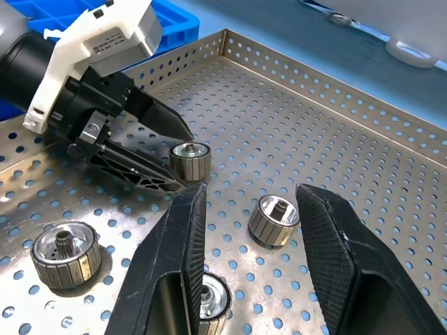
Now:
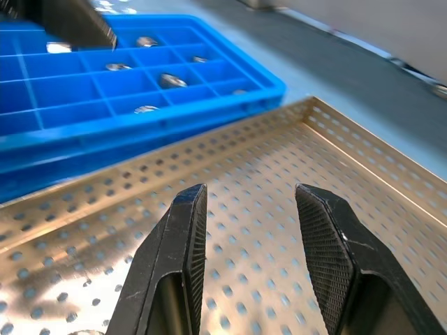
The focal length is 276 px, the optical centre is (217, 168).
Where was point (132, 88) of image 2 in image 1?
hidden
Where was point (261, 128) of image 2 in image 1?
[185, 62]
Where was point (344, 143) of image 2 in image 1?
[260, 66]
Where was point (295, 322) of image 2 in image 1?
[239, 198]
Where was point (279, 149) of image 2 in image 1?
[204, 79]
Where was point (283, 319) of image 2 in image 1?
[229, 198]
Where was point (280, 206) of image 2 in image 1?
[213, 122]
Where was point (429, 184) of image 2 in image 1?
[328, 86]
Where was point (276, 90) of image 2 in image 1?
[191, 23]
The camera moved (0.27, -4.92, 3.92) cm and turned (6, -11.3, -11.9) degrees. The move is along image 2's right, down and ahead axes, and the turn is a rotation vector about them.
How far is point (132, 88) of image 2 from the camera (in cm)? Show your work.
Same point in image 1: hidden, so can't triangulate
Estimated depth ≈ 31.6 cm
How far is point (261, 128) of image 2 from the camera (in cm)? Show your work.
Same point in image 1: (185, 62)
Lens distortion: small
With the camera's turn undone = (185, 62) rotated by (-6, 11.3, 11.9) degrees = (258, 95)
Parallax in y = 95 − 128 = -33 px
Pixels from centre = 95 − 168 = -73 px
Depth = (focal length × move down − pixels from centre × move ahead) ÷ parallax = (276 × (-4.92) − (-73) × 3.92) ÷ (-33) = (-1357.92 − (-286.16)) ÷ (-33) = -1071.76 ÷ (-33) = 32.5 cm
